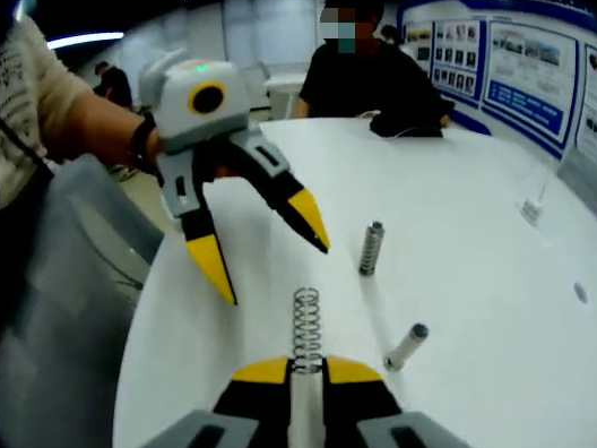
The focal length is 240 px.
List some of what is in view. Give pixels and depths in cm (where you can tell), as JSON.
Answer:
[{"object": "bare pin", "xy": [408, 349], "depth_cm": 12.0}, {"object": "held spring", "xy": [305, 325]}]

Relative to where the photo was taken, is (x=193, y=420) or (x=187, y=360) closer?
(x=193, y=420)

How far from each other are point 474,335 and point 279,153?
0.773 ft

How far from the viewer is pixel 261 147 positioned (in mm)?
191

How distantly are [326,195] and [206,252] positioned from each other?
0.718 ft

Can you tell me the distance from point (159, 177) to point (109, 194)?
0.13 m

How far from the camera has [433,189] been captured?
33.9cm

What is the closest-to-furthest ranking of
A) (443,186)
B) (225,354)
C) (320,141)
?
(225,354)
(443,186)
(320,141)

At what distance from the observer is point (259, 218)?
294mm

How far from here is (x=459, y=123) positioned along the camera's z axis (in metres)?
2.25

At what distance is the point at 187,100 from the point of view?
0.13 meters

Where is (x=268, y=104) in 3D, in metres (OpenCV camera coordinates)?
(-0.564, -2.214, 3.998)

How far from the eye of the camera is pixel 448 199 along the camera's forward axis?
317mm

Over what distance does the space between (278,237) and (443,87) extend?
11.182ft

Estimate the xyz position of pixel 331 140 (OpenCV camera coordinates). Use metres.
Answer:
(0.072, -0.186, 0.504)

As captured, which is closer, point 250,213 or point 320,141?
point 250,213

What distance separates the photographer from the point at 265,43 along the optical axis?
3.23 metres

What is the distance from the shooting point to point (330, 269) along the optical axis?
0.741 ft
